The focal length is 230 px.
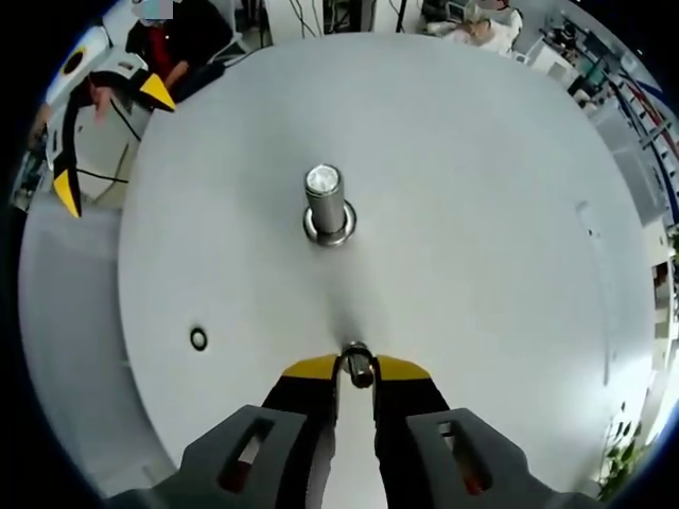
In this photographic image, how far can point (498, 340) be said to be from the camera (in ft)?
0.470

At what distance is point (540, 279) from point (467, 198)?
10.8cm

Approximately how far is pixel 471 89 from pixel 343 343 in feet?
1.189

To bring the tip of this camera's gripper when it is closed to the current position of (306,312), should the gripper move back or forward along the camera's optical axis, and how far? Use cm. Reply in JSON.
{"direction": "forward", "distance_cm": 2.4}

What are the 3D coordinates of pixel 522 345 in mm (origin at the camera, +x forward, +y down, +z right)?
(142, 75, 153)

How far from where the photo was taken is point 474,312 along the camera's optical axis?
149mm

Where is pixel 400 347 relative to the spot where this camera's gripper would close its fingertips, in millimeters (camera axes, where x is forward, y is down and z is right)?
(18, -2, 33)

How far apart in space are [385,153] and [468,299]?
0.140 metres

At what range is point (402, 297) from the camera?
15.2 centimetres

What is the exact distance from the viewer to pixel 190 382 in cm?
13.3

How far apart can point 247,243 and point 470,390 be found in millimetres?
208

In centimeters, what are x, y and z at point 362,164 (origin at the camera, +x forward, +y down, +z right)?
(17.7, -7.9, 1.3)

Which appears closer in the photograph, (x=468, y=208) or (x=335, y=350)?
(x=335, y=350)

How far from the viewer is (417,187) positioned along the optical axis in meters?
0.173

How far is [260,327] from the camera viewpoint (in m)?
0.146

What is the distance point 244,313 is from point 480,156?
258 mm

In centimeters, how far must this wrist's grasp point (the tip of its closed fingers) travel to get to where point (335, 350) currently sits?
2.1

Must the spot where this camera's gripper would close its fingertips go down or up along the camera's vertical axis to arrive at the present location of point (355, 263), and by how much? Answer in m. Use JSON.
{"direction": "up", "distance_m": 0.059}

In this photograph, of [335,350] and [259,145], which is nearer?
[335,350]

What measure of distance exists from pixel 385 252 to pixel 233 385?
0.498 feet

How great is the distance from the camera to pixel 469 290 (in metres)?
0.153

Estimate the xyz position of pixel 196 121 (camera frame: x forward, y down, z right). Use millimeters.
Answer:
(198, -175, -190)

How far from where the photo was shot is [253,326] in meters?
0.146

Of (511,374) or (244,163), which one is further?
(244,163)

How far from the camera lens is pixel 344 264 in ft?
0.515
